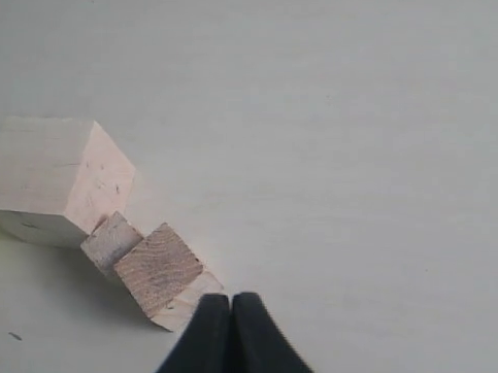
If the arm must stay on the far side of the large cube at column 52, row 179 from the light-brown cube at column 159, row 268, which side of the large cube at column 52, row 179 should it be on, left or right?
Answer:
left
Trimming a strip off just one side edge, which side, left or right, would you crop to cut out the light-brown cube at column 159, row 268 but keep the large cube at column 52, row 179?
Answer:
right
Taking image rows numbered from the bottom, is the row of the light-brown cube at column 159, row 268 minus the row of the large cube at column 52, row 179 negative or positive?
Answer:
negative
